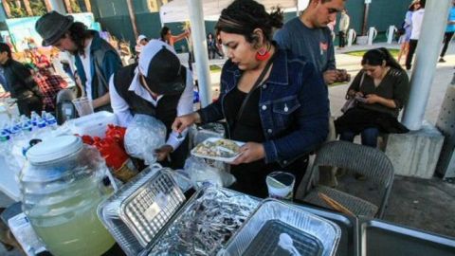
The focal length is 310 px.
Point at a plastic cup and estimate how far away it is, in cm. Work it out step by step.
Position in the image: (281, 185)
Opposite edges: (267, 175), (293, 194)
Size in pixels = √((293 − 267)² + (194 − 175)²) = 32 px
Actual size ≈ 11.6 cm
Depth = focal length × actual size / size in pixels = 310 × 11.6 / 32 = 112.4 cm
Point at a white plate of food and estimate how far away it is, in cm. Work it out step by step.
Position in the image: (218, 149)
Opposite edges: (191, 150), (239, 149)
Size in pixels = √((239 − 191)² + (150 − 149)²) = 48 px
Actual size ≈ 20.9 cm
Depth = focal length × actual size / size in pixels = 310 × 20.9 / 48 = 135.0 cm
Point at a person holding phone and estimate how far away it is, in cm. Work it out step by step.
Position in the image: (375, 99)
Opposite edges: (362, 143), (391, 55)
Size in pixels = √((391 − 362)² + (143 − 55)²) = 93 px
Actual size ≈ 74.0 cm
Depth = focal length × actual size / size in pixels = 310 × 74.0 / 93 = 246.7 cm
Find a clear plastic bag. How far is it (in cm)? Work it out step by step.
Position in the image: (207, 173)
Opposite edges: (184, 166), (233, 182)
Size in pixels = √((233 − 184)² + (182 − 166)²) = 52 px
Actual size ≈ 22.7 cm
Depth = focal length × actual size / size in pixels = 310 × 22.7 / 52 = 135.3 cm
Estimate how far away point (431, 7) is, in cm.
224.3
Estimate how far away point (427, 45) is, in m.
2.325
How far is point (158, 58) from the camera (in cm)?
147.6
